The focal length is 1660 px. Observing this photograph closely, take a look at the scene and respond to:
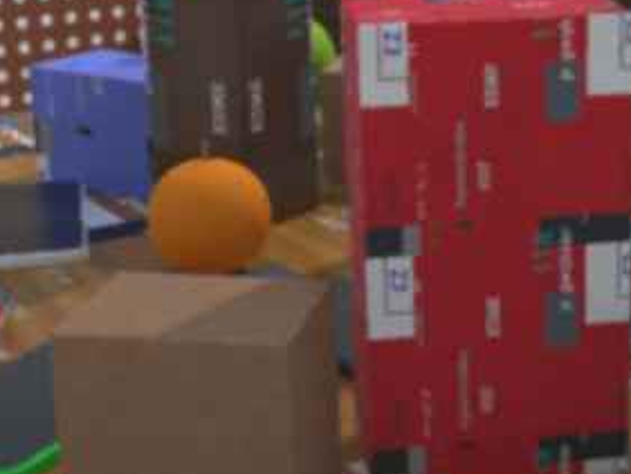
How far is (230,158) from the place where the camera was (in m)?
0.936

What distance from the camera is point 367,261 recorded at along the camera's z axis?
1.943ft

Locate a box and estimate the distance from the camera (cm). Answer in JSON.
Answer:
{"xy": [198, 414], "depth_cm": 56.5}

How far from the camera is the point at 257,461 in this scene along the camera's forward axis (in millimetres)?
565

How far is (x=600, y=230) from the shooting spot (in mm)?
596

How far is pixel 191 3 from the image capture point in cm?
92.3
